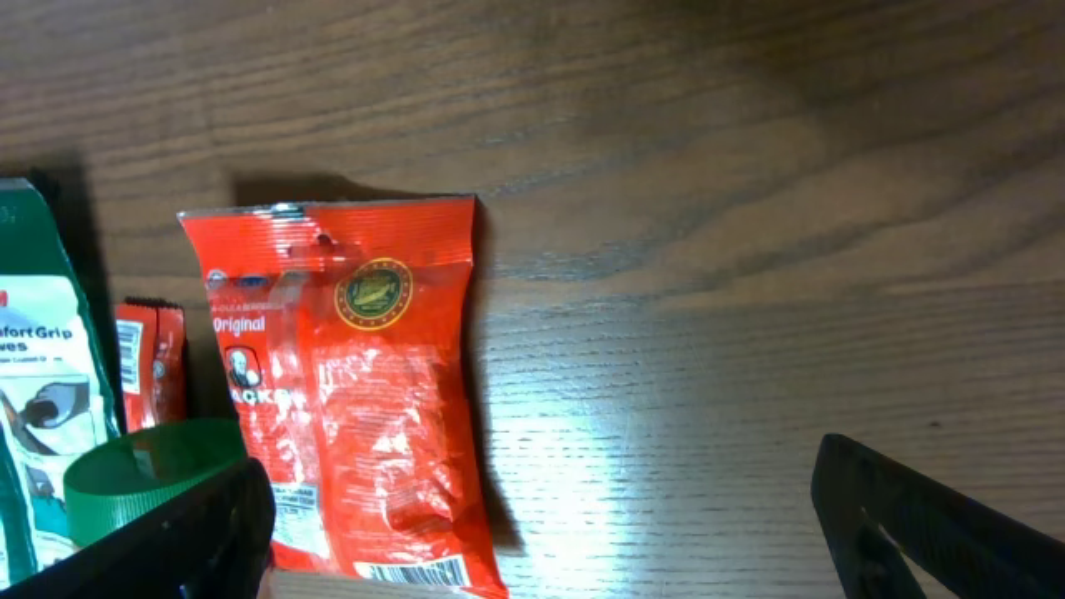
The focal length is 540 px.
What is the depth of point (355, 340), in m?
0.188
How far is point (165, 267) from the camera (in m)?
0.239
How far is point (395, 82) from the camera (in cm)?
19.8
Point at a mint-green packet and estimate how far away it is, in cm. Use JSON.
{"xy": [57, 398], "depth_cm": 24.9}
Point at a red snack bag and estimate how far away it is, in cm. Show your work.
Position in the image: (150, 323)
Edges: (149, 299), (152, 424)
Size in pixels = √((152 - 149)² + (424 - 299)²) = 125 px
Physical size ≈ 5.7 cm
Depth = focal length · physical size / size in pixels = 540 · 5.7 / 125 = 24.6 cm
